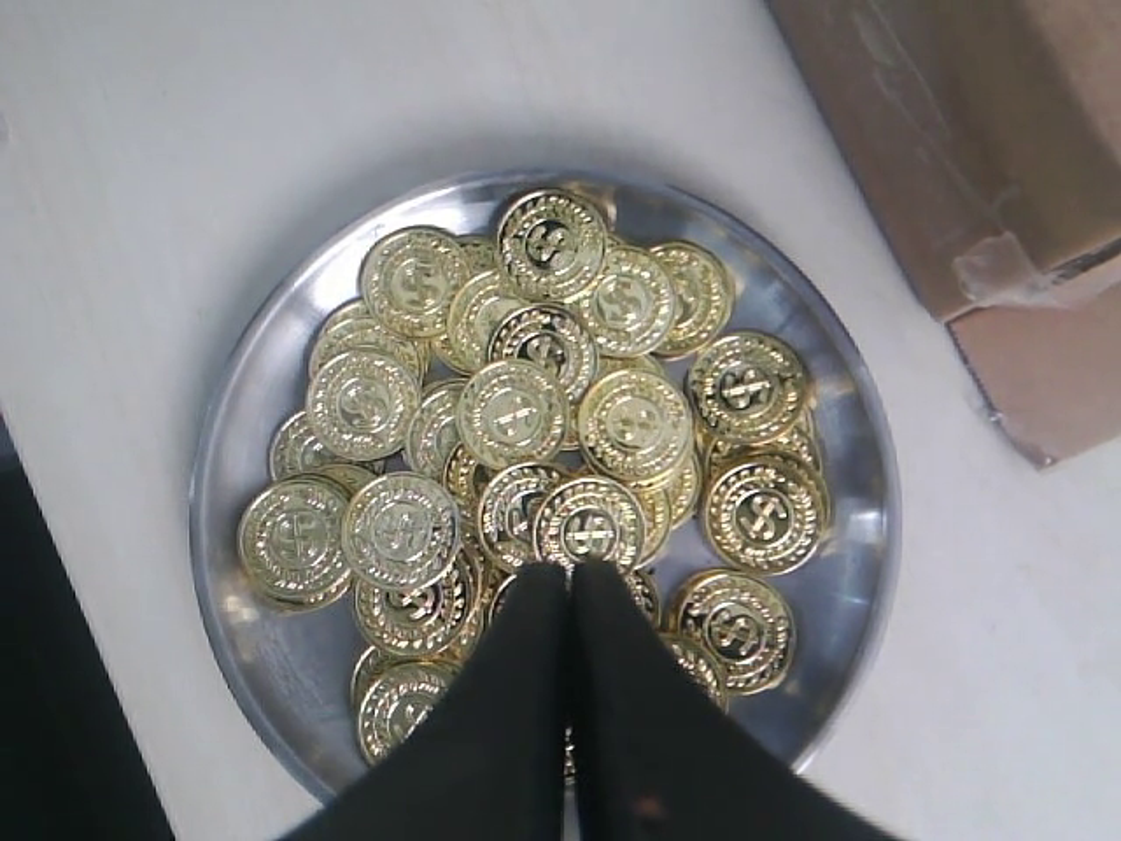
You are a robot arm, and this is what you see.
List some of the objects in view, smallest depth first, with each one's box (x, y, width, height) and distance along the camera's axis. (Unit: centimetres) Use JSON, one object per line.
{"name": "brown cardboard box", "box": [769, 0, 352, 464], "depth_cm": 19.4}
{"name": "gold coin", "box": [357, 661, 100, 103], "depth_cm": 24.6}
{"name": "round metal plate", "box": [189, 170, 711, 629], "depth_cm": 24.9}
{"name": "gold coin", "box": [673, 571, 122, 123], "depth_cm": 25.0}
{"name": "gold coin", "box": [532, 477, 114, 96], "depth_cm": 25.0}
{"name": "gold coin", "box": [342, 473, 119, 119], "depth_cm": 25.1}
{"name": "gold coin", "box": [236, 475, 114, 129], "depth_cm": 25.1}
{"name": "gold coin", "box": [476, 463, 92, 110], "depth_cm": 25.2}
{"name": "gold coin", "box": [701, 454, 126, 121], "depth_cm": 25.2}
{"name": "gold coin", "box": [578, 370, 114, 117], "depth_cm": 25.6}
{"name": "gold coin", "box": [457, 359, 112, 111], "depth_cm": 25.7}
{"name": "gold coin", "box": [687, 331, 120, 114], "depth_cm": 25.7}
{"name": "gold coin", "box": [405, 378, 61, 102], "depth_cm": 25.8}
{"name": "gold coin", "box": [487, 305, 110, 100], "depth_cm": 26.0}
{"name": "gold coin", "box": [307, 350, 113, 113], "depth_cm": 26.0}
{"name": "gold coin", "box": [573, 247, 103, 110], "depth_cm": 26.1}
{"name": "gold coin", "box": [497, 189, 109, 112], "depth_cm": 26.1}
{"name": "gold coin", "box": [650, 242, 84, 117], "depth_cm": 26.1}
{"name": "gold coin", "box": [359, 226, 110, 112], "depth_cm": 26.2}

